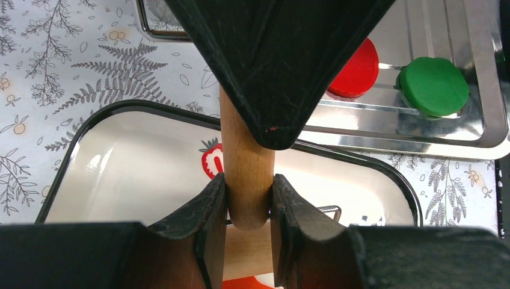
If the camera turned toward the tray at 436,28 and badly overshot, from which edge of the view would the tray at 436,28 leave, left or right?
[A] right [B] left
B
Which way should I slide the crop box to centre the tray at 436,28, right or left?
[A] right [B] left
A
